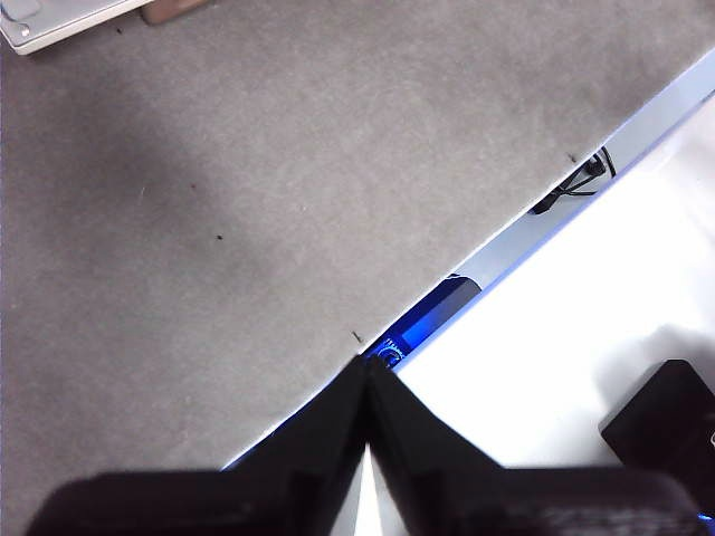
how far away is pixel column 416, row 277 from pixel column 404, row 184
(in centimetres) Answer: 6.6
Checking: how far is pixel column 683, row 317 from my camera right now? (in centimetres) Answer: 39.3
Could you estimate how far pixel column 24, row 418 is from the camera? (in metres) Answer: 0.277
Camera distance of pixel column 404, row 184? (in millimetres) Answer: 353
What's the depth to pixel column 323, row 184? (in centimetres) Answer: 34.0
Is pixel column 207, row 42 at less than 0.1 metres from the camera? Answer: No
